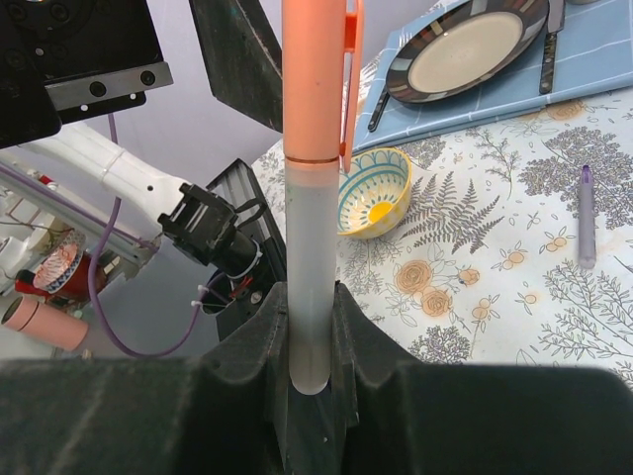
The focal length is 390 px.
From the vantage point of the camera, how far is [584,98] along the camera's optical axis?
0.40 metres

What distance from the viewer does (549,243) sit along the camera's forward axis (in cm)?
33.6

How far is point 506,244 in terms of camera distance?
35.9cm

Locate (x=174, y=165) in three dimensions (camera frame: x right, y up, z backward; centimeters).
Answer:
(-28.5, 15.2, -77.6)

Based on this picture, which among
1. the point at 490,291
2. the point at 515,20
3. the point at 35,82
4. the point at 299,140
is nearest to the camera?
the point at 299,140

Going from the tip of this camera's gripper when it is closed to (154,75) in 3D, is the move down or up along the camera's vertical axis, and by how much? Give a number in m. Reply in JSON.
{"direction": "up", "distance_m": 0.090}

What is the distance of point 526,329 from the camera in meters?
0.31

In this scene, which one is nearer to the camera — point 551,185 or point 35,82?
point 35,82

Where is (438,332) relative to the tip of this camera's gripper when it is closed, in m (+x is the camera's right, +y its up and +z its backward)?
(0.111, -0.063, -0.201)

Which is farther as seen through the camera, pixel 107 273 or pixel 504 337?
pixel 107 273

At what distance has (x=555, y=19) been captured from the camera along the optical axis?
47.6 centimetres

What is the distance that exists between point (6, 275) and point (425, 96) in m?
1.31

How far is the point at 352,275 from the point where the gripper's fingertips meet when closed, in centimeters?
30.4

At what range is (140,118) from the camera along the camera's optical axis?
2.306 ft

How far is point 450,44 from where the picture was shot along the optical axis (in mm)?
577

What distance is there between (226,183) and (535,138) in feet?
1.85

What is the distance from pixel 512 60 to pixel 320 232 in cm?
50.7

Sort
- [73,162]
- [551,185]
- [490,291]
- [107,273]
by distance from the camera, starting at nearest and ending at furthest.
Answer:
[490,291]
[551,185]
[73,162]
[107,273]

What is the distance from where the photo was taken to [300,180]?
0.10 metres

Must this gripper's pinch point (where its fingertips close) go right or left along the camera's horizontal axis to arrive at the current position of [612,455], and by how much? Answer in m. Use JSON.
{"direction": "right", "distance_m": 0.024}

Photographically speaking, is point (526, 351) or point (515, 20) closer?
point (526, 351)

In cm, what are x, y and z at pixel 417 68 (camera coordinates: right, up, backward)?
(15.4, 26.3, -58.8)

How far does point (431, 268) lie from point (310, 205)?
12.53 inches

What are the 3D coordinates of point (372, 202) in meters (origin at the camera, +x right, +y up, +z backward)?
(0.069, 0.049, -0.484)

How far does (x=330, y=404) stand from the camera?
1.225 feet

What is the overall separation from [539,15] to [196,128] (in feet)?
1.90

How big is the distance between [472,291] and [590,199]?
0.12 meters
